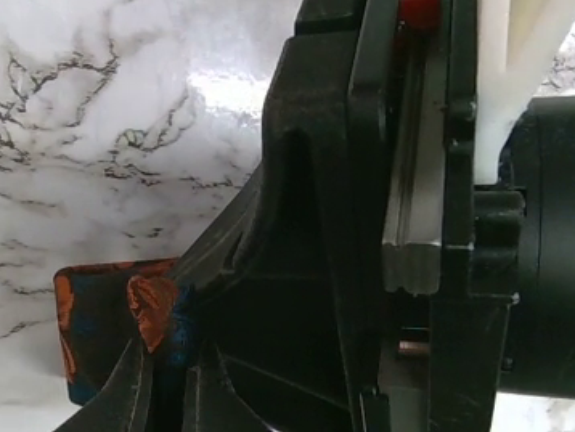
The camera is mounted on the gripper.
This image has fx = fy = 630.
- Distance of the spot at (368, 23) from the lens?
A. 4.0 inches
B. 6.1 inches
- A
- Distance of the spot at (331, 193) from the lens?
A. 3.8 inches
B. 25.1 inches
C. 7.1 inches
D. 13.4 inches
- A
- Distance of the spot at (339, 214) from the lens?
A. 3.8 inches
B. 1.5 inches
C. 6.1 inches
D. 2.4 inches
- A
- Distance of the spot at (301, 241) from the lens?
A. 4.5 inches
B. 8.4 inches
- A
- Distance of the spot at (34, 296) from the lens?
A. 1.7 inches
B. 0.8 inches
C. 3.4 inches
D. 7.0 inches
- D
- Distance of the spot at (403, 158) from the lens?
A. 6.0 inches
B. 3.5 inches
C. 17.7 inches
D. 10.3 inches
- B
